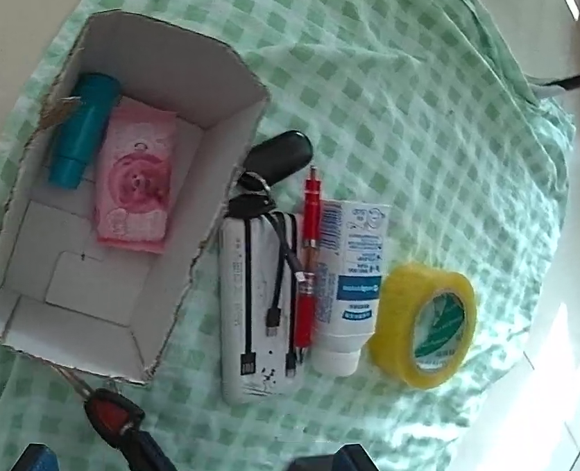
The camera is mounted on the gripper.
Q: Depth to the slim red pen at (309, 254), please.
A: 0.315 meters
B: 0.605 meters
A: A
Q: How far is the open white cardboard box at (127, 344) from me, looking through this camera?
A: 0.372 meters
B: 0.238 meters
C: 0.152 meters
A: B
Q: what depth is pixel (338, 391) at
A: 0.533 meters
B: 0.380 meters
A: B
